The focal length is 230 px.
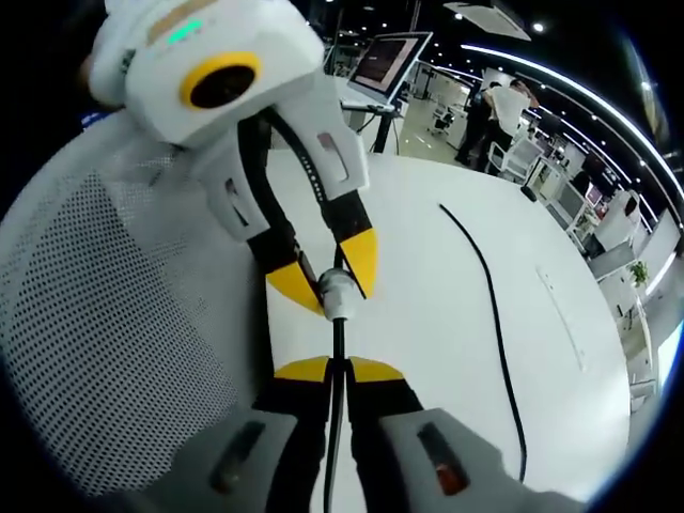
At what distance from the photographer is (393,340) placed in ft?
0.793

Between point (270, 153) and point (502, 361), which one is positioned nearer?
point (502, 361)

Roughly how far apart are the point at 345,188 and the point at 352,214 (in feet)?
0.045

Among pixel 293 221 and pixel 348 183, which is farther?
pixel 293 221

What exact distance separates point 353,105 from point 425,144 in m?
3.412

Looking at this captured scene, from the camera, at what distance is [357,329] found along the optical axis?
0.244 metres

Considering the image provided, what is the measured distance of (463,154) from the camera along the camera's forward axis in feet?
9.377

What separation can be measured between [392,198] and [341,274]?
345 millimetres

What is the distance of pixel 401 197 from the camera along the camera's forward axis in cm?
44.5

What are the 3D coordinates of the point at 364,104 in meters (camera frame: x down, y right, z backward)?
(-0.356, 0.052, -0.427)

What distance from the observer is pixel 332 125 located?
88 millimetres

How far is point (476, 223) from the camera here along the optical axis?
1.453ft

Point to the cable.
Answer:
(339, 331)

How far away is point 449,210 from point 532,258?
26.1 centimetres

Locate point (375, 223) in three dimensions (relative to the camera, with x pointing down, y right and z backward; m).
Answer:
(-0.060, 0.055, -0.372)

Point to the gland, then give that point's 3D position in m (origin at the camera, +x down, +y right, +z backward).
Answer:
(333, 289), at (0.016, -0.005, -0.127)

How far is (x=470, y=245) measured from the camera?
0.386m

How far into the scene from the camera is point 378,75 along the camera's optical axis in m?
0.457

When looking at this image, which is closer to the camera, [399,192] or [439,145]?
[399,192]
